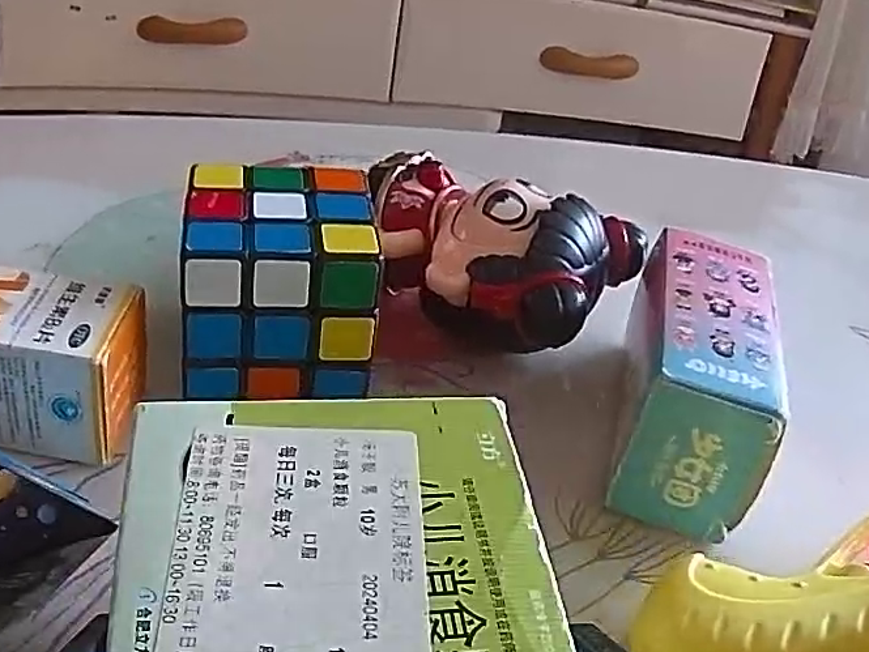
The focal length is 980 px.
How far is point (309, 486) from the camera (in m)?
0.148
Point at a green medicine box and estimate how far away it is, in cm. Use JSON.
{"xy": [702, 429], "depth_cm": 22.0}
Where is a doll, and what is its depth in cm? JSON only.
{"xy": [506, 263], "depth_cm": 26.0}
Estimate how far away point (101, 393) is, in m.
0.224
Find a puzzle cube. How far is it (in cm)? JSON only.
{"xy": [281, 246], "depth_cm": 23.2}
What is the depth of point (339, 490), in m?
0.148
